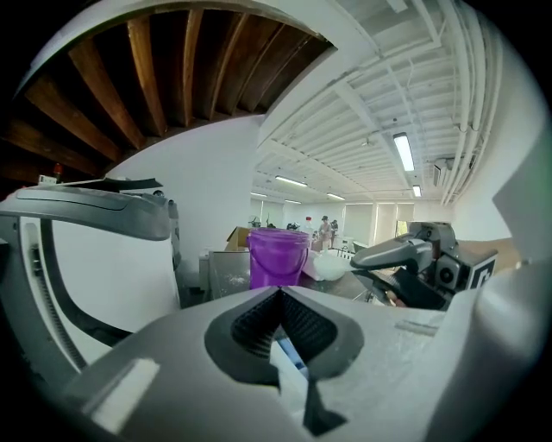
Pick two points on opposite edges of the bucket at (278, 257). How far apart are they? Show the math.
Real size ≈ 13.7 cm
Edge pixels: (250, 258), (306, 258)
Size in the image = 306 - 250 = 56 px
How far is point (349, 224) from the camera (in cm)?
513.2
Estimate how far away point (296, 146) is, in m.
2.457
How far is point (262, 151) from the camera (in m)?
2.747
